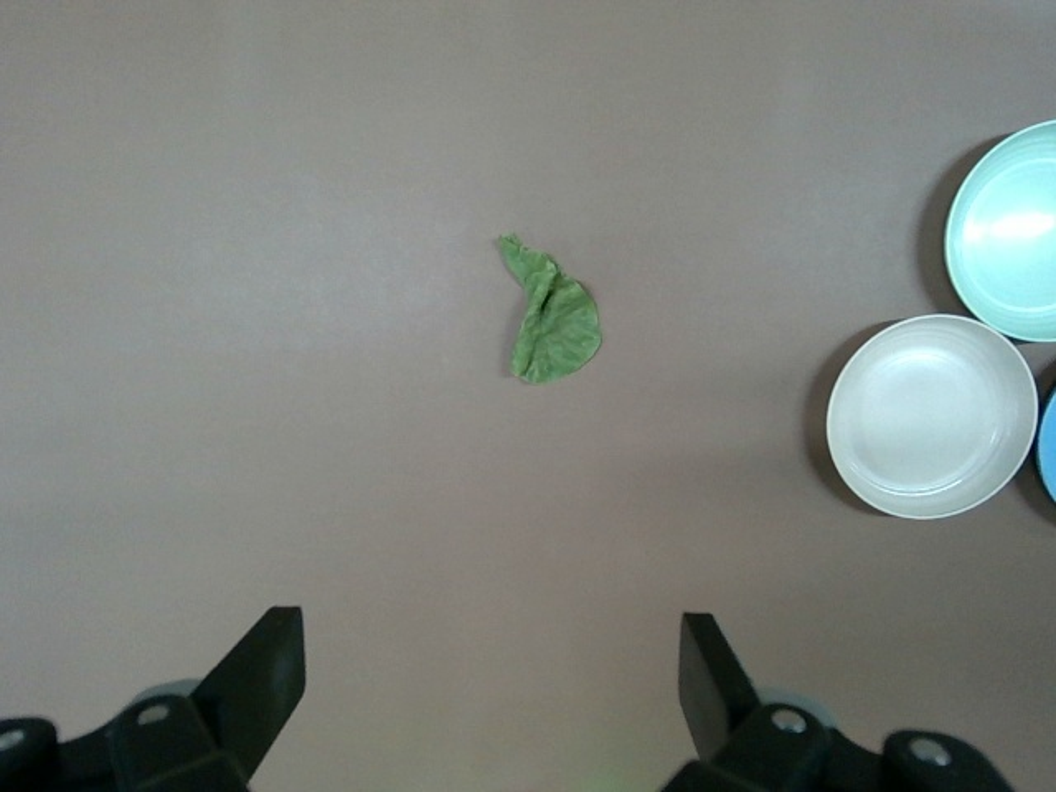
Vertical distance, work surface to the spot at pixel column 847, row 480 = 2.4 cm
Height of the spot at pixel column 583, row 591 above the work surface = 0.0 cm
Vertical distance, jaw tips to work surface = 48.2 cm
